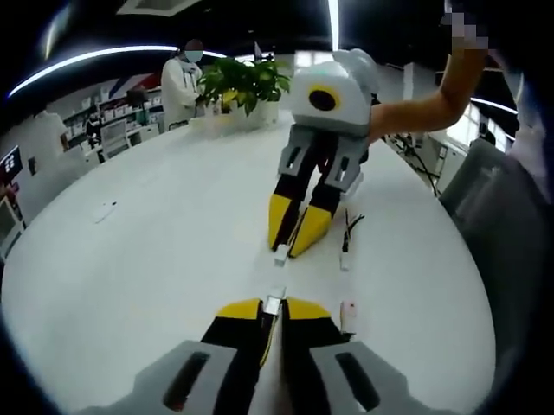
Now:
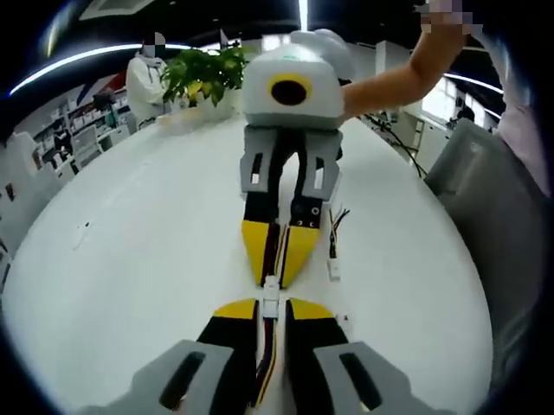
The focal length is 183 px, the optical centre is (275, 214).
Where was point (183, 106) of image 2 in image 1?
[216, 112]
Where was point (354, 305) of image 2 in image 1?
[360, 296]
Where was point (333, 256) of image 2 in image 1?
[345, 251]
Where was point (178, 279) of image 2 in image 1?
[199, 255]
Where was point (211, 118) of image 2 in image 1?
[243, 125]
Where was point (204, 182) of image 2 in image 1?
[233, 180]
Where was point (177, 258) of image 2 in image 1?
[200, 237]
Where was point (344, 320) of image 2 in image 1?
[350, 306]
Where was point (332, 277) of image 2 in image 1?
[343, 267]
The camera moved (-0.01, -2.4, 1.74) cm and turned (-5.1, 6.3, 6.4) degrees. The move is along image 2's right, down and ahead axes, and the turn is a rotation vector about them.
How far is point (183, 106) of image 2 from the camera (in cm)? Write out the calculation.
In image 1: (216, 112)
Lens distortion: too large to triangulate
Depth by eye ≈ 59.9 cm
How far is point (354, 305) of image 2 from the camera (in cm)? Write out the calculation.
In image 1: (360, 296)
Lens distortion: too large to triangulate
Depth by eye ≈ 12.0 cm
